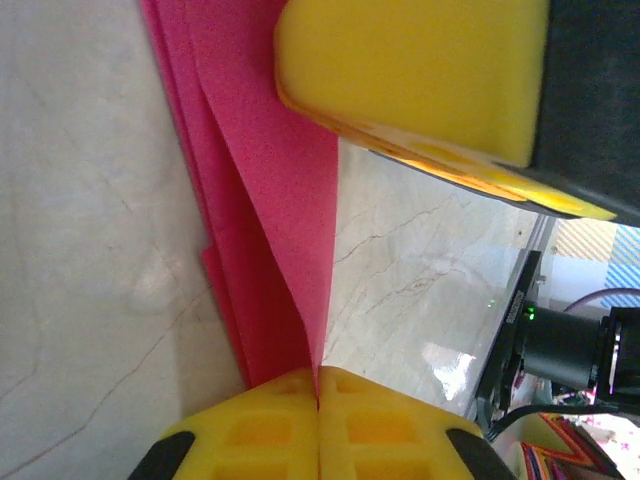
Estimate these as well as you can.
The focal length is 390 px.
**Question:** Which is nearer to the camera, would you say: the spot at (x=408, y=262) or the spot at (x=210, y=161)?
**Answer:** the spot at (x=210, y=161)

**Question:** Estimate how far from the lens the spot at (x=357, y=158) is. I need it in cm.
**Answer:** ~10.5 cm

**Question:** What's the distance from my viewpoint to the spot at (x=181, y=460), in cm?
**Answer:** ~5.6 cm

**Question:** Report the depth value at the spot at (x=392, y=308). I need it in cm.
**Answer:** ~14.0 cm

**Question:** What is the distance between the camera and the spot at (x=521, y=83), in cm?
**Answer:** ~4.5 cm

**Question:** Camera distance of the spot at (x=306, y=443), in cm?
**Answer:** ~6.0 cm

